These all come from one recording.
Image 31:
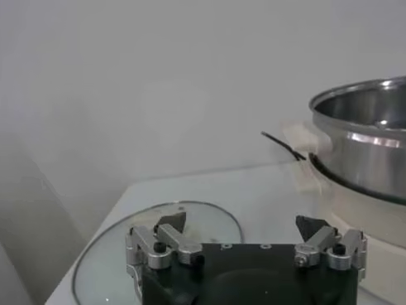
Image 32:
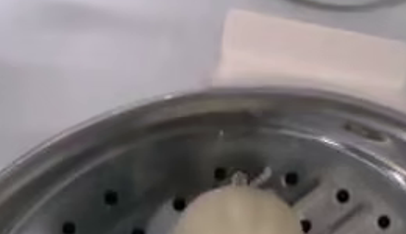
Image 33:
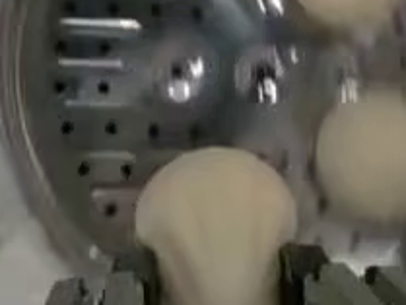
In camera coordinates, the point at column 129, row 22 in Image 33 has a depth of fourteen inches.
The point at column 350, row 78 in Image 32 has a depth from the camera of eight inches.
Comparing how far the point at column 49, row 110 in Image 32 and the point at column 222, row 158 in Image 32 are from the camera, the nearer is the point at column 222, row 158 in Image 32.
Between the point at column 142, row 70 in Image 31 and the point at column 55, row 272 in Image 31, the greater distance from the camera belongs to the point at column 55, row 272 in Image 31.
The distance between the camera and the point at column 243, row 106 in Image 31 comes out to twenty-six inches.
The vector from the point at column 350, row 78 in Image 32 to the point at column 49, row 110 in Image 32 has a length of ten inches.
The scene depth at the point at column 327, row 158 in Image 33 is fifteen inches.
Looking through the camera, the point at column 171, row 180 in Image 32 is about nine inches away.
